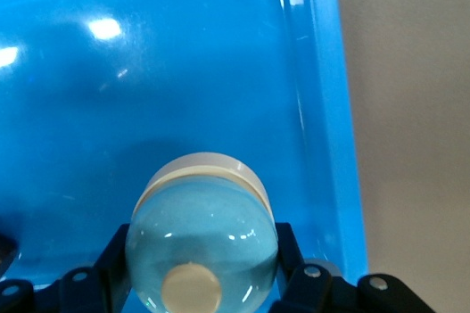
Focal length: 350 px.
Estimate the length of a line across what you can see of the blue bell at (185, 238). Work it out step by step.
Actual span ≈ 5.5 cm
Endpoints: (127, 238), (277, 238)
Span in the image = 277 - 127 = 150 px
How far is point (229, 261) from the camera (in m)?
0.115
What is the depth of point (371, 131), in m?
0.216
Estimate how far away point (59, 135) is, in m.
0.233
